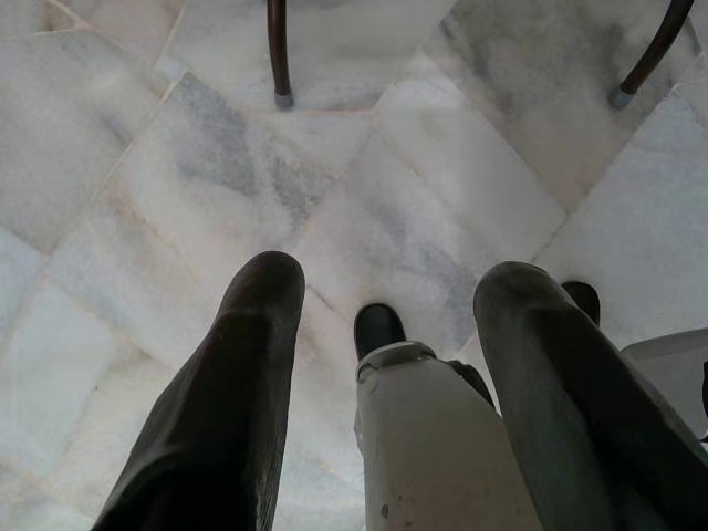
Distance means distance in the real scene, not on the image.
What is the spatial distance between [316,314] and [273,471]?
54.2 cm

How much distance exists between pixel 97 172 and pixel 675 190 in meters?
0.799

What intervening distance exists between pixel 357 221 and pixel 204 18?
1.140 feet

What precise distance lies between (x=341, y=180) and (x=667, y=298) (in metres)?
0.478

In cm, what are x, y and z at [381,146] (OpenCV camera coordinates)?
(3.0, -15.5, 61.3)

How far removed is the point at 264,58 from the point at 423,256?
1.136ft

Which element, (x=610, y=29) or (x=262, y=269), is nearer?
(x=262, y=269)

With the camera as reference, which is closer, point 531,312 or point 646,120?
point 531,312

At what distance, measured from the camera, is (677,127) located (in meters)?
0.607

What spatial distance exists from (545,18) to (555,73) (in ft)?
0.254

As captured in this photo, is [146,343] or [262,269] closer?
[262,269]

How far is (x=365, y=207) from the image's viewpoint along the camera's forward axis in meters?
0.614

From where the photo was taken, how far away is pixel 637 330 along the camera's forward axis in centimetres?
60.8

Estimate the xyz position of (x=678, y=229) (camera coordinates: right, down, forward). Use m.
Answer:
(0.440, -0.040, 0.608)

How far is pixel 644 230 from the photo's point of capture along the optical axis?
609mm

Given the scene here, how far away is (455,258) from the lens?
61.4 cm

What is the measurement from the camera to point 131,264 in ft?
2.017

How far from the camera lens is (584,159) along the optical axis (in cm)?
61.0

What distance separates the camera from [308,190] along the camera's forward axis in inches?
24.12

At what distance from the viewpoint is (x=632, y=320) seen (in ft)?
1.996

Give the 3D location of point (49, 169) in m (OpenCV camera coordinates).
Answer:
(-0.433, -0.124, 0.615)
